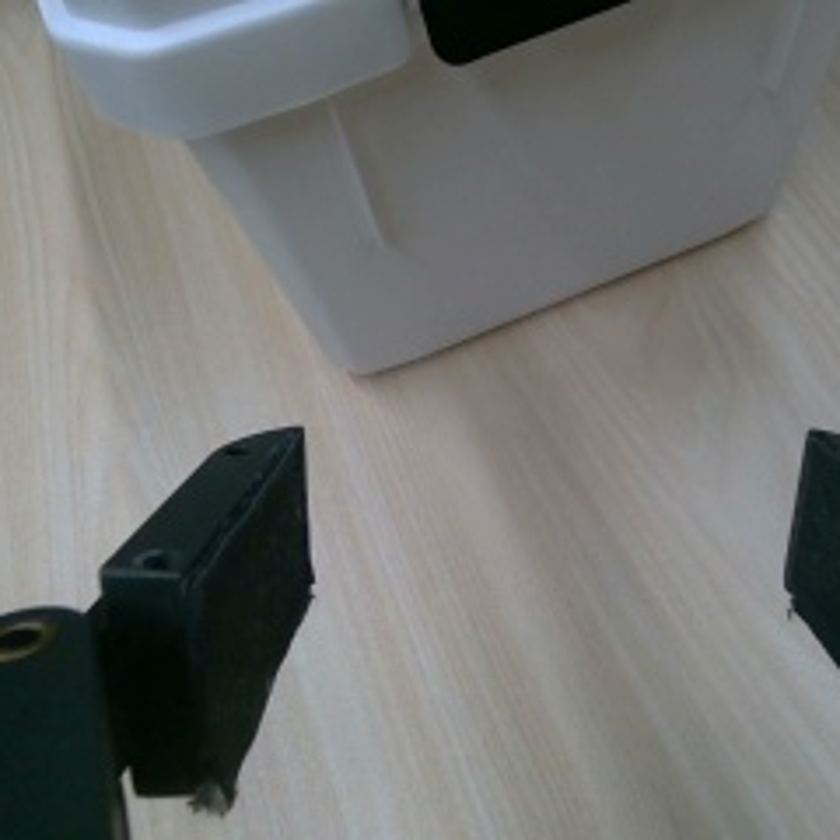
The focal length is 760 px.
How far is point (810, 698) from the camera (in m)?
0.191
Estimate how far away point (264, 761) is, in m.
0.200
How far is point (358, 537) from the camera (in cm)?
22.4
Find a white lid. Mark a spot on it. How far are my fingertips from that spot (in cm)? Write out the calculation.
Where the fingertips would meet: at (535, 464), depth ≈ 11.2 cm
White lid: at (190, 64), depth ≈ 12.2 cm
Ahead = object depth - fingertip depth = 12.2 - 11.2 = 1.0 cm
Right of the fingertips ≈ -5.5 cm
Down from the fingertips ≈ -6.4 cm
Total distance = sqrt(ahead^2 + right^2 + down^2) = sqrt(1.0^2 + (-5.5)^2 + (-6.4)^2) = 8.5 cm
